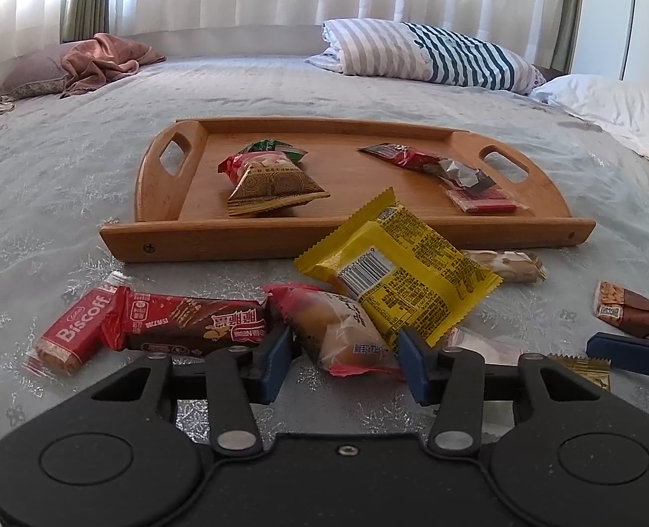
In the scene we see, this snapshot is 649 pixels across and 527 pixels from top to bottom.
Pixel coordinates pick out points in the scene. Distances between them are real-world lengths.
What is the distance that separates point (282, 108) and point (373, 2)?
1.23 metres

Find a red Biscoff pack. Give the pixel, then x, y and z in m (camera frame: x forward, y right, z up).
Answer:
(75, 330), at (0.151, -0.124, -0.035)

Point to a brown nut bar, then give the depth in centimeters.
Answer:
(630, 311), 18.3 centimeters

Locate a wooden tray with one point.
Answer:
(191, 236)

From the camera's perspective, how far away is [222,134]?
1.309 feet

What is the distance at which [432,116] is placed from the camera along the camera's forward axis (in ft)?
2.01

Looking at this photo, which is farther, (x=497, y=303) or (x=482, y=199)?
(x=482, y=199)

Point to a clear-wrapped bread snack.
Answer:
(340, 333)

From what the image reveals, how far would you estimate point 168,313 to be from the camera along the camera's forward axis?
162mm

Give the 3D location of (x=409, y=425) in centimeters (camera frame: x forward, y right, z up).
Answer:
(13.4, 3.2, -6.5)

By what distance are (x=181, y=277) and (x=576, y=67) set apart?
1.94 m

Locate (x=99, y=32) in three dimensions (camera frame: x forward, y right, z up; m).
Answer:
(1.127, -0.984, 0.954)

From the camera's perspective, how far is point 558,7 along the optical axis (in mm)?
1284

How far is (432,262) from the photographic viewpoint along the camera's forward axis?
186 mm

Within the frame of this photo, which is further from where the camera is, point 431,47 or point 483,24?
point 483,24

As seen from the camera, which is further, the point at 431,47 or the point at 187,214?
the point at 431,47

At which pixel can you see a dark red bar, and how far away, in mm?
(186, 323), 158 mm

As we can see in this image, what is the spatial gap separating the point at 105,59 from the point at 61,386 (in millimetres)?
1167

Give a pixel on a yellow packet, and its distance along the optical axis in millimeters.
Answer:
(400, 268), 188 millimeters

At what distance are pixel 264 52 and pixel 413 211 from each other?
1.49 meters

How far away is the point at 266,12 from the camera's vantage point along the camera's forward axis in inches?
51.77

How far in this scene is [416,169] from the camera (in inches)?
13.54

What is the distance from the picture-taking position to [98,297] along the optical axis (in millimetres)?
175
